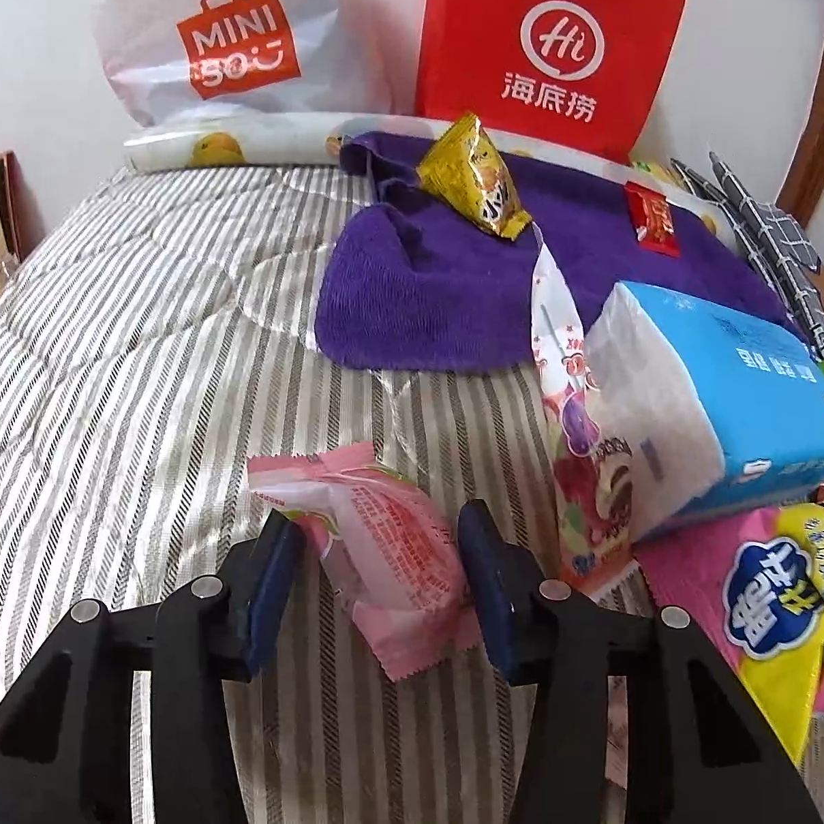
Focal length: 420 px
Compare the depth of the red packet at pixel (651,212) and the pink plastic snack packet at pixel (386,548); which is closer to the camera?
The pink plastic snack packet, it seems.

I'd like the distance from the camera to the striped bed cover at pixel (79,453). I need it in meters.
About 0.126 m from the camera.

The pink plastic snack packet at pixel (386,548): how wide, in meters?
0.033 m

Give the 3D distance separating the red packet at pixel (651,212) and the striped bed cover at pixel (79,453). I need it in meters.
Estimated: 0.429 m.

